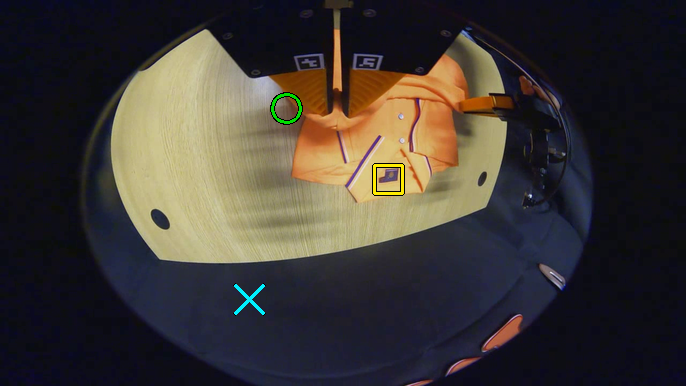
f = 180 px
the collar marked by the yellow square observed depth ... 0.296 m
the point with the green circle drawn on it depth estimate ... 0.205 m
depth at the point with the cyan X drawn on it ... 0.217 m
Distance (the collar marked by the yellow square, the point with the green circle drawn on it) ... 0.212 m
